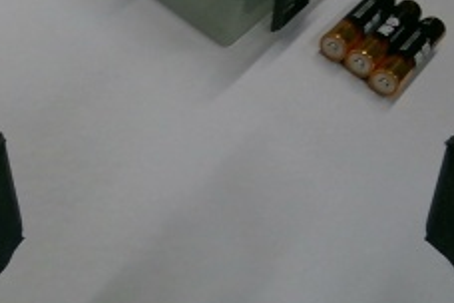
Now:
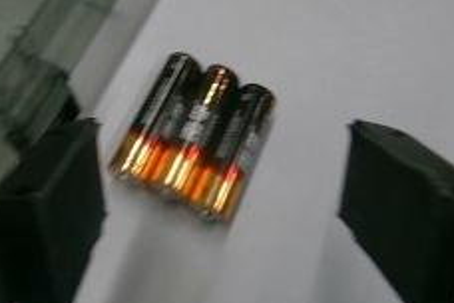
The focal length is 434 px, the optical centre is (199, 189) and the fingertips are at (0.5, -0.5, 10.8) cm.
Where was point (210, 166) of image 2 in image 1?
[394, 54]
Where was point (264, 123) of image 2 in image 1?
[436, 42]
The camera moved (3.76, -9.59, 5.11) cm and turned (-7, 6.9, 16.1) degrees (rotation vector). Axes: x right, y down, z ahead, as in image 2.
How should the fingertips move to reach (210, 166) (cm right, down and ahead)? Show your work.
Match in image 1: (394, 54)
Lens distortion: small
With the camera's turn undone = (394, 54) rotated by (7, -6.9, -16.1) degrees = (291, -42)
Shift in y = -42 - 166 = -208 px
Pixels from centre = -42 - 189 = -231 px
Depth = (focal length * move down - pixels from centre * move ahead) / shift = (434 * (-9.59) - (-231) * 5.11) / (-208) = (-4162.06 - (-1180.41)) / (-208) = -2981.65 / (-208) = 14.3 cm
Right of the camera = (x - centre x) * depth / focal length = (210 - 199) * 14.3 / 434 = 0.4 cm
Down from the camera = (y - centre y) * depth / focal length = (166 - 189) * 14.3 / 434 = -0.8 cm
Offset = (right, down, depth) - fingertips = (0.4, -0.8, 14.3) - (0.5, -0.5, 10.8) = (-0.1, -0.3, 3.5) cm
Is that point where the fingertips would close? no
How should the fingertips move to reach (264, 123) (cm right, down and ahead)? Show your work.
Match in image 1: (436, 42)
Lens distortion: small
With the camera's turn undone = (436, 42) rotated by (7, -6.9, -16.1) degrees = (328, -65)
Shift in y = -65 - 123 = -188 px
Pixels from centre = -65 - 189 = -254 px
Depth = (focal length * move down - pixels from centre * move ahead) / shift = (434 * (-9.59) - (-254) * 5.11) / (-188) = (-4162.06 - (-1297.94)) / (-188) = -2864.12 / (-188) = 15.2 cm
Right of the camera = (x - centre x) * depth / focal length = (264 - 199) * 15.2 / 434 = 2.3 cm
Down from the camera = (y - centre y) * depth / focal length = (123 - 189) * 15.2 / 434 = -2.3 cm
Offset = (right, down, depth) - fingertips = (2.3, -2.3, 15.2) - (0.5, -0.5, 10.8) = (1.8, -1.8, 4.4) cm
Is that point where the fingertips would close? no
